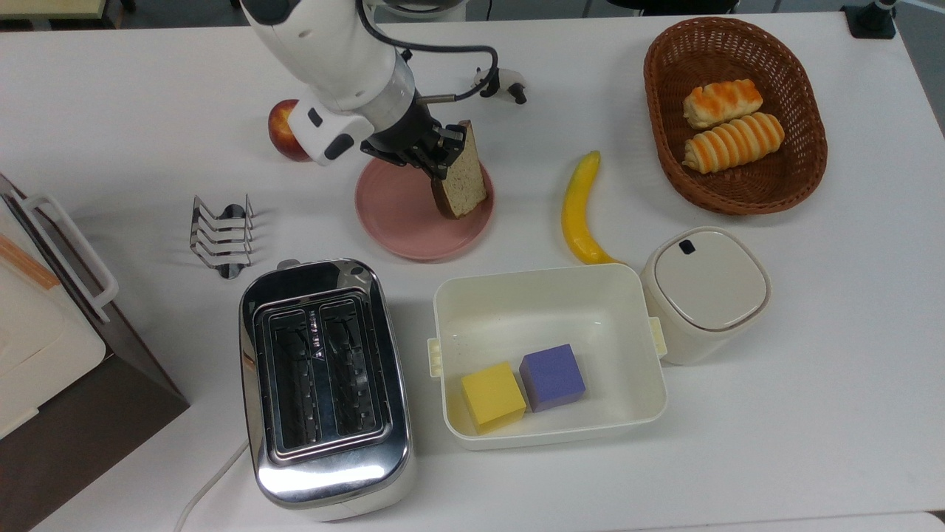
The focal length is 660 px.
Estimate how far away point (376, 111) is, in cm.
61.7
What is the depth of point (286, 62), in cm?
54.5
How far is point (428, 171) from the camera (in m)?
0.81
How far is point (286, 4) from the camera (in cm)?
49.5
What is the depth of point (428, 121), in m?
0.70
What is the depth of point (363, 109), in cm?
60.8
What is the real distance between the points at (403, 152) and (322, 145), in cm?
13.2
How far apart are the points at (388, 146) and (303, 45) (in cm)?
18.1
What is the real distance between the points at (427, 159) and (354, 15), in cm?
24.1
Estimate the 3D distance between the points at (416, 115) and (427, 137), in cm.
4.6
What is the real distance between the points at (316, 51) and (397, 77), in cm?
10.0
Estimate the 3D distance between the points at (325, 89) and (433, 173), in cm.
25.2
